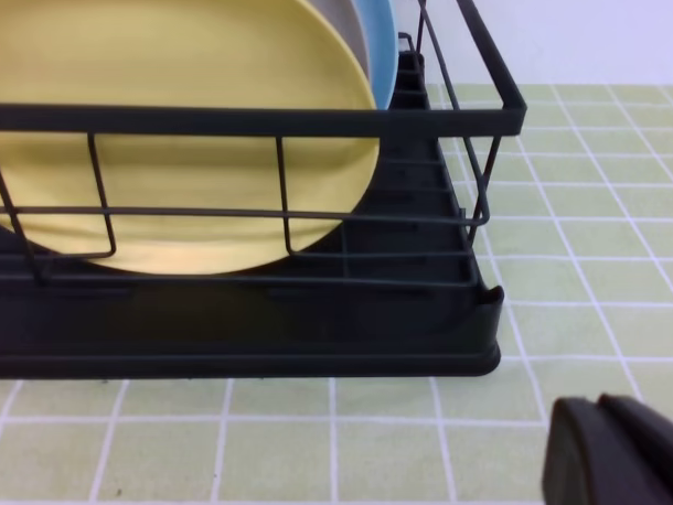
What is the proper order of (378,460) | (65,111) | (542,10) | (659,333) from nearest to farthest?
(65,111) < (378,460) < (659,333) < (542,10)

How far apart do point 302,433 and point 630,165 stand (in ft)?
1.200

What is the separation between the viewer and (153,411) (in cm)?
31.6

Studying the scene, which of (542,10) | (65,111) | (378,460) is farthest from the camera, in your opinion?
(542,10)

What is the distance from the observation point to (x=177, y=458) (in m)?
0.297

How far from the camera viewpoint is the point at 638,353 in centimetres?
37.8

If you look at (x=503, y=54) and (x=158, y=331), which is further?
(x=503, y=54)

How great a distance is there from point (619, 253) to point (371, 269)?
6.90 inches

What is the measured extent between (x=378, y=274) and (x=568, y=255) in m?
0.137

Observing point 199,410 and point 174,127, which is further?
point 199,410

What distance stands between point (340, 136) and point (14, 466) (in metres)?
0.198

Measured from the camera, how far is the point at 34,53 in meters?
0.260

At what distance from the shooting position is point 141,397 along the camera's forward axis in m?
0.321

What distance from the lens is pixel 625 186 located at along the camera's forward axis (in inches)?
20.17

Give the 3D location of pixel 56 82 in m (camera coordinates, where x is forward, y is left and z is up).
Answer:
(0.268, 0.111, 0.067)

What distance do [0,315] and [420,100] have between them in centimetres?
36.1

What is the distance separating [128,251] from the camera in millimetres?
337

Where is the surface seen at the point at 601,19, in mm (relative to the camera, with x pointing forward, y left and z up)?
(609, -234, 206)

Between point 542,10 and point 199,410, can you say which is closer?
point 199,410

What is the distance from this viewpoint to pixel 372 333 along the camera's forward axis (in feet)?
1.150

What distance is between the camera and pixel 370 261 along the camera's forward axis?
0.395m

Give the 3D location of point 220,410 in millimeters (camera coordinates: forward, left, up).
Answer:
(319, 56, -76)

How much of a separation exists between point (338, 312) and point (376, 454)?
0.269 ft
